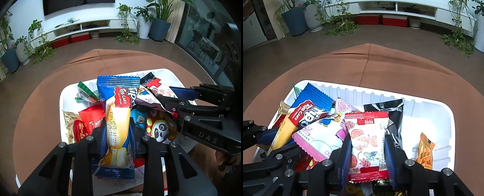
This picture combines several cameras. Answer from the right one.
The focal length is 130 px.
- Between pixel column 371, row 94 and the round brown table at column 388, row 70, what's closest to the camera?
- pixel column 371, row 94
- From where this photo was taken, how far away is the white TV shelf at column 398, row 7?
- around 1.366 m
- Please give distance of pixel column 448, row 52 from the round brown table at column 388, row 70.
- around 1.271 m
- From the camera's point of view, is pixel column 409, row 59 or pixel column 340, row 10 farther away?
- pixel column 340, row 10
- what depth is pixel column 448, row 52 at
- around 1.096 m
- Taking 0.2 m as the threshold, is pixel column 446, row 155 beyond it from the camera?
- no
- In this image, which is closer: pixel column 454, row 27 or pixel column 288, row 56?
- pixel column 454, row 27
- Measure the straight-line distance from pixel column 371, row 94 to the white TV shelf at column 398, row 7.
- around 1.747 m
